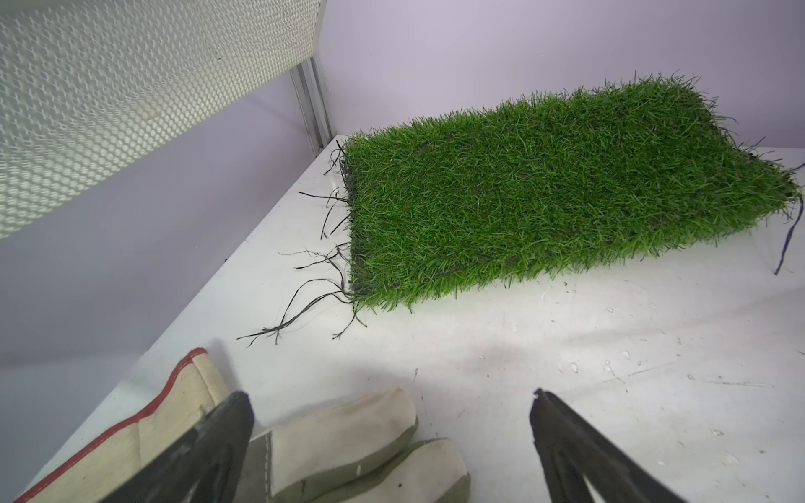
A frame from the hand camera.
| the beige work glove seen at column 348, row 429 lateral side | left |
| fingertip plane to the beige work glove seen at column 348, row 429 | 2.4 centimetres |
